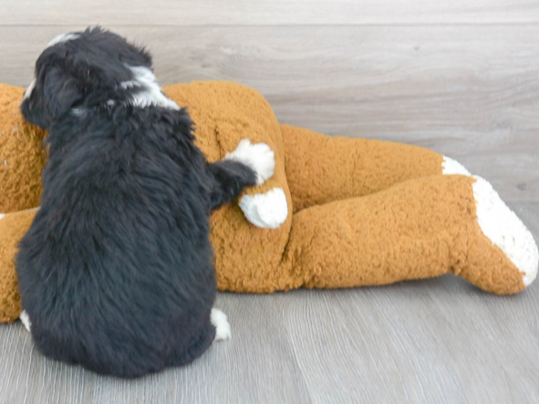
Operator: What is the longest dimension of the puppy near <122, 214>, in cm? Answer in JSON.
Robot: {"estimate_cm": 27.9}
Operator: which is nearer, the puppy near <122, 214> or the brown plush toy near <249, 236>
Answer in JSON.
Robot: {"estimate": "puppy"}
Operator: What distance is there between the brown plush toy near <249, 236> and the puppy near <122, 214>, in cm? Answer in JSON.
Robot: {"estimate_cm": 16.9}
